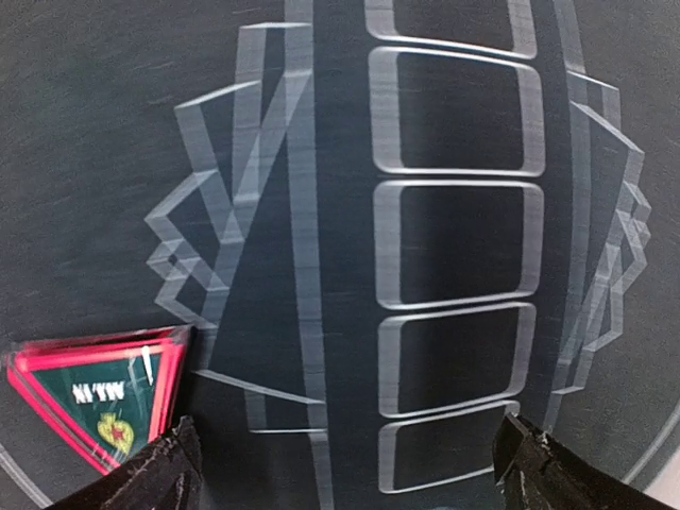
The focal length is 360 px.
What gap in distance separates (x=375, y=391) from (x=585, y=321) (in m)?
0.077

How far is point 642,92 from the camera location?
0.307 ft

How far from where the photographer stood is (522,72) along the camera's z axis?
0.087 m

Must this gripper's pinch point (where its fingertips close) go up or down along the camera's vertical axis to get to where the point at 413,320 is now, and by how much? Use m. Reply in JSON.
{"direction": "up", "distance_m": 0.036}

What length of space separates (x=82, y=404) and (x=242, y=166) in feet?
0.270

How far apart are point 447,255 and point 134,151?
8.5cm

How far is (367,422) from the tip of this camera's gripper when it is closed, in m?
0.009

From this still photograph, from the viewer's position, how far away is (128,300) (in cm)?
8.3

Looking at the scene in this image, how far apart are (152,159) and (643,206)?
0.160 m

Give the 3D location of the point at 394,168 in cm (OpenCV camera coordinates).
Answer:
(1.2, -2.1, 8.7)

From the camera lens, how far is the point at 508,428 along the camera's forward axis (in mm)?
87

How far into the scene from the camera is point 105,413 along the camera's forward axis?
8.0 centimetres

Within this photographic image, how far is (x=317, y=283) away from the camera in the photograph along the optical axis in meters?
0.089

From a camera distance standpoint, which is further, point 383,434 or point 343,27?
point 383,434

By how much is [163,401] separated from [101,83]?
0.085 m

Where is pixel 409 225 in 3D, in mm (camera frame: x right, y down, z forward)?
(16, -7, 90)

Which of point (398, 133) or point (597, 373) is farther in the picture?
point (597, 373)

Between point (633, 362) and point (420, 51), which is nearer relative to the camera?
point (420, 51)

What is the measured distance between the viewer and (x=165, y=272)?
8.3 cm

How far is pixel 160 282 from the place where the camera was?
3.28 inches

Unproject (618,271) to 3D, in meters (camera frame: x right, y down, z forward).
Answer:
(0.099, 0.007, 0.104)

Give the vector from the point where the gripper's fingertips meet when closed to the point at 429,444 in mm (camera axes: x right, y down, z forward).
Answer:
(26, 8, 12)

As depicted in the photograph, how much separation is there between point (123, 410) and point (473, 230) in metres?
0.109

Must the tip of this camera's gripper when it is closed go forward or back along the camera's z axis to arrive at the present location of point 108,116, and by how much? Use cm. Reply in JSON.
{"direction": "back", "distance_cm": 1.8}

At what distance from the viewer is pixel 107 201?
7.8cm
